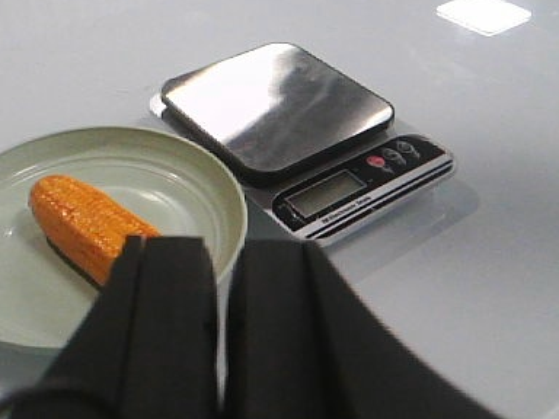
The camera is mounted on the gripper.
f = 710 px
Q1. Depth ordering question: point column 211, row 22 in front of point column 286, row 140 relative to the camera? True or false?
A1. false

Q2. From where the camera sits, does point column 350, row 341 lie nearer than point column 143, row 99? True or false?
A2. true

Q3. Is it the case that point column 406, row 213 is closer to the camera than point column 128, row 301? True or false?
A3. false

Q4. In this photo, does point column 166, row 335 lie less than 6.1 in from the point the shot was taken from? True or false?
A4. true

